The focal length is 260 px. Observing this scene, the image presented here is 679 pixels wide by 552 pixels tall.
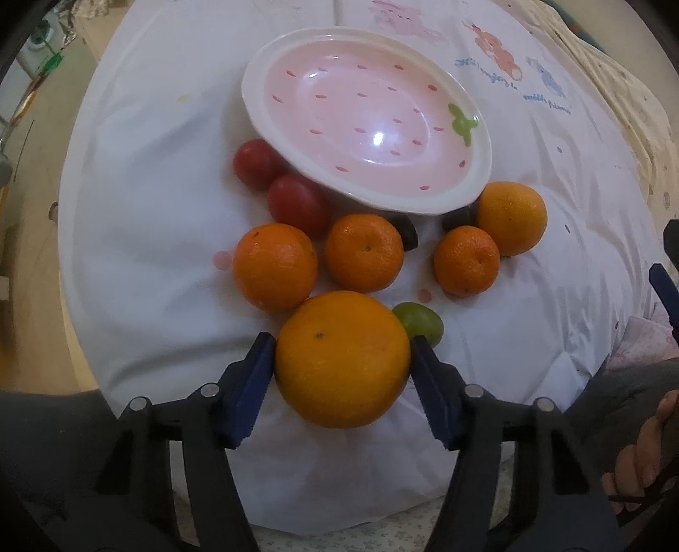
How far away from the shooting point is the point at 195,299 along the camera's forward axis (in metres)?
0.120

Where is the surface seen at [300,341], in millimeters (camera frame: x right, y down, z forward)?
(-16, 27, 100)

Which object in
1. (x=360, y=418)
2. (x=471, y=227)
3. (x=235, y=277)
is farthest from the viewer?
(x=471, y=227)

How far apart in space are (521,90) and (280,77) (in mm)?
340

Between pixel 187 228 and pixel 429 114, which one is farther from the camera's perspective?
pixel 429 114

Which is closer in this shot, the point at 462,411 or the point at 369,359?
the point at 462,411

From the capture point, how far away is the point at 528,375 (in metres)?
0.155

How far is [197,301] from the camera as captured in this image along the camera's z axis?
12.0 centimetres

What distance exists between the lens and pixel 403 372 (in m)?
0.101

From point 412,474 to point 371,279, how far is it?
0.132m

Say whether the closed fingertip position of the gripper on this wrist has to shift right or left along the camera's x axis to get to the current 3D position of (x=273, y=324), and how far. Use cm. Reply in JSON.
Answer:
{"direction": "left", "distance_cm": 3.5}

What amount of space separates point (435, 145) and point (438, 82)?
7.9 cm

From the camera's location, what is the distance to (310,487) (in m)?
0.117

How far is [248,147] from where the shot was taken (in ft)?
0.423

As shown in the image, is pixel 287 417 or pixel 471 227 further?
pixel 471 227

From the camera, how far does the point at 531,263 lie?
0.175 meters

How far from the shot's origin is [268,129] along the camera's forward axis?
0.414 feet

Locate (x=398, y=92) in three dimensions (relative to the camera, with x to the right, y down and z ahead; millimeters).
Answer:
(52, -163, 193)

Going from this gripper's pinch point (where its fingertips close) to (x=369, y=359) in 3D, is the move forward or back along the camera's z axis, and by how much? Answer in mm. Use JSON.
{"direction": "back", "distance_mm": 36}

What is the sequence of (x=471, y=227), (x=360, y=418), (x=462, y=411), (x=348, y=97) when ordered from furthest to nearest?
1. (x=348, y=97)
2. (x=471, y=227)
3. (x=360, y=418)
4. (x=462, y=411)

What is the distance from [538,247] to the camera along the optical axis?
0.183m

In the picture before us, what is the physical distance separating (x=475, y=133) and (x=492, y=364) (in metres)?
0.187

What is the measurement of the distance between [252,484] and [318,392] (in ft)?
0.306

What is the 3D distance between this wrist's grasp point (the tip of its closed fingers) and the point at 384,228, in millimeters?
62

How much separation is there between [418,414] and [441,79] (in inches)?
10.99

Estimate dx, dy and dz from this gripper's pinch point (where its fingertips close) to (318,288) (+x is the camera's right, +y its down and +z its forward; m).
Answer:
(-0.012, -0.026, 0.010)

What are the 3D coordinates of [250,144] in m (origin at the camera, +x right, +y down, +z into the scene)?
(-0.052, -0.073, 0.130)
